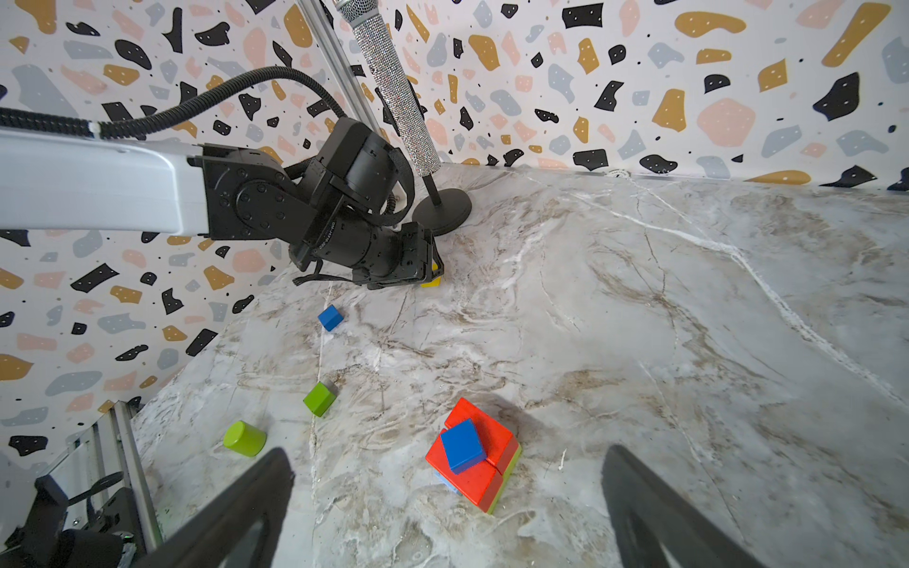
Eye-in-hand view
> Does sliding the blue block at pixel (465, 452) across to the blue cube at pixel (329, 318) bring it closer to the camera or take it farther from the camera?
farther
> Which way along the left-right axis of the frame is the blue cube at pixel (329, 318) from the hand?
left
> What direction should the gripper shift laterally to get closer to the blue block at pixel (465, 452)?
right
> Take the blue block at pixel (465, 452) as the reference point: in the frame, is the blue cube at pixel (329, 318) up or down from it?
up
